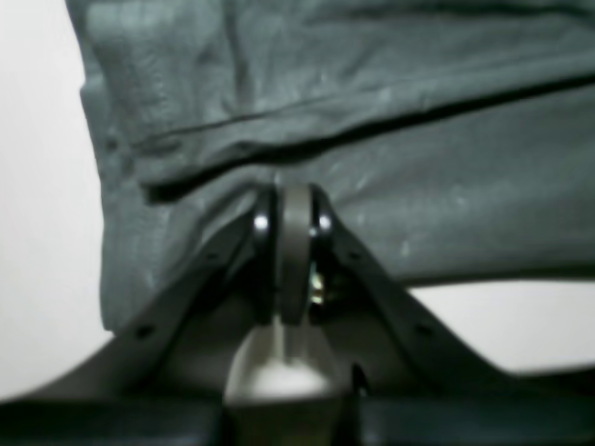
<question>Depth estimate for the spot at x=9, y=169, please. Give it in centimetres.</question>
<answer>~13.0 centimeters.</answer>
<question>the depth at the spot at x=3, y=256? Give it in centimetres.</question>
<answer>~13.3 centimeters.</answer>
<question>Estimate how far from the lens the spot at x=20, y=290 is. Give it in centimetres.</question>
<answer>~13.5 centimeters.</answer>
